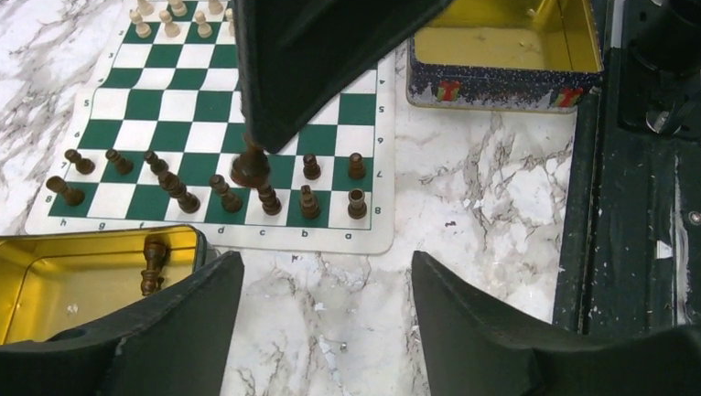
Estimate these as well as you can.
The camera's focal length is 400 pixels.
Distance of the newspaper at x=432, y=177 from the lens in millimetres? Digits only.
not visible
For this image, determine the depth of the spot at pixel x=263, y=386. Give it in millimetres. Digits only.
289
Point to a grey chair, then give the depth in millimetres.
not found
